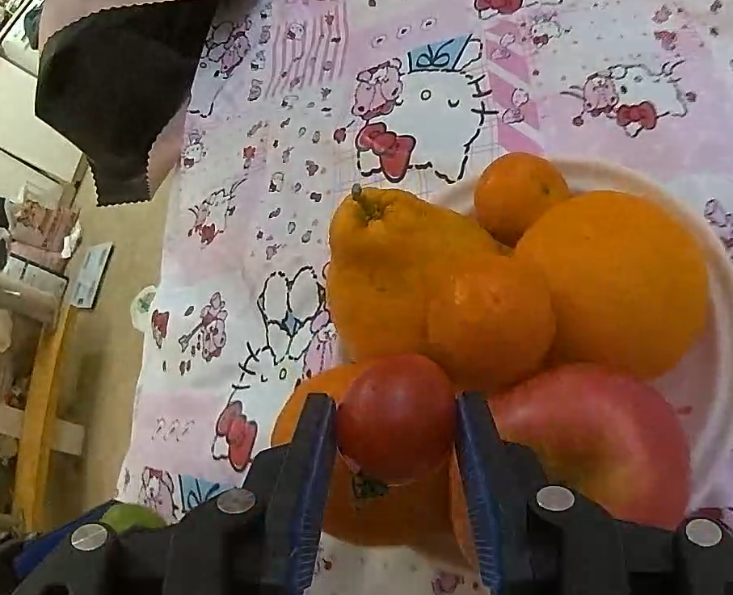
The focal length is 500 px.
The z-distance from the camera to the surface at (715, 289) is 0.17 metres.
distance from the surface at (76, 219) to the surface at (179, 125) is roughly 1.99 metres
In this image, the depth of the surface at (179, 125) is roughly 0.46 metres.
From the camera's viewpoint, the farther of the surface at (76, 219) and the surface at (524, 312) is the surface at (76, 219).
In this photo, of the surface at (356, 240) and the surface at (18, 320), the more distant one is the surface at (18, 320).
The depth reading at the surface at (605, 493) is 0.12 metres.
